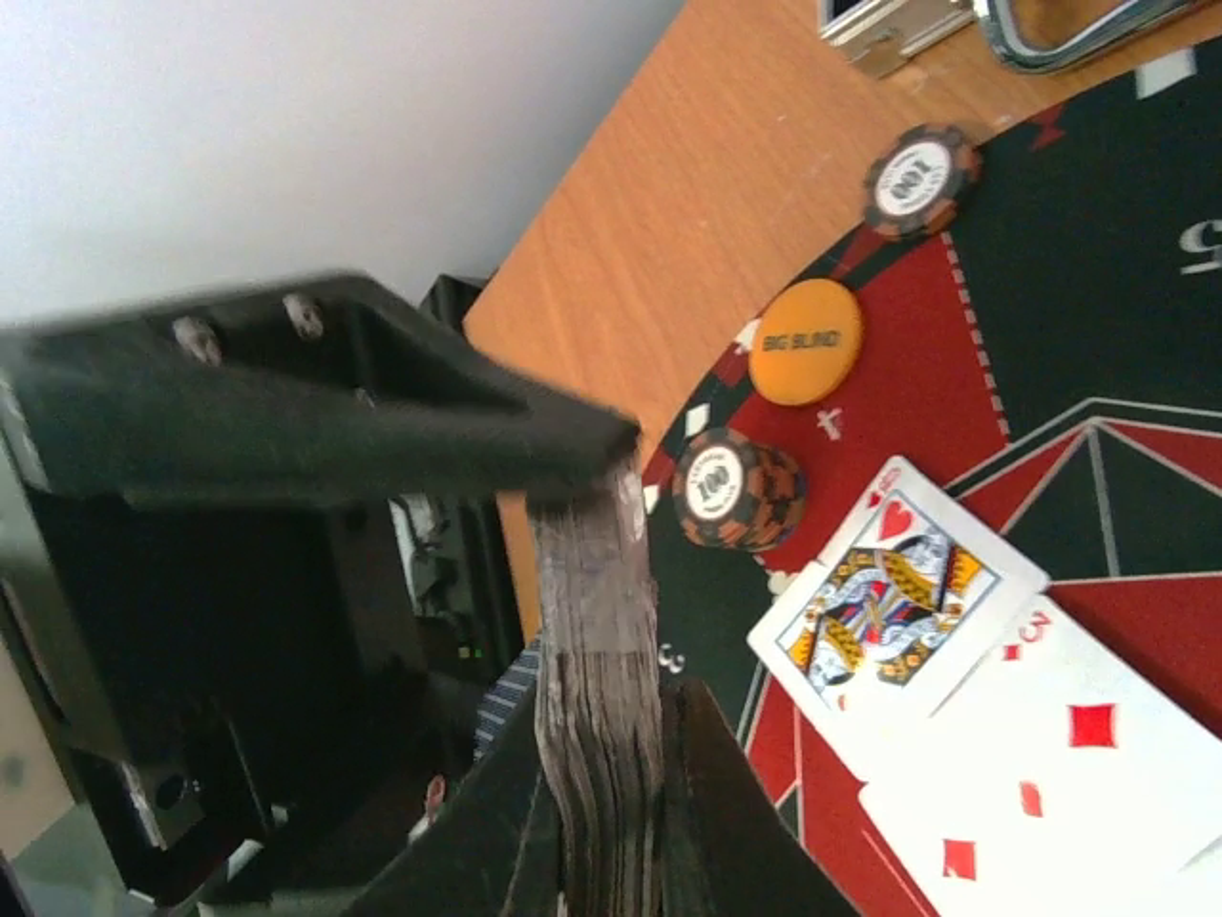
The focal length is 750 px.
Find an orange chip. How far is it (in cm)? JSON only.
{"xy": [808, 335], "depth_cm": 27.8}
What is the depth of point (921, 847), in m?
0.209
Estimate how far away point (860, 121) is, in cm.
28.6
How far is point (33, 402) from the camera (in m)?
0.106
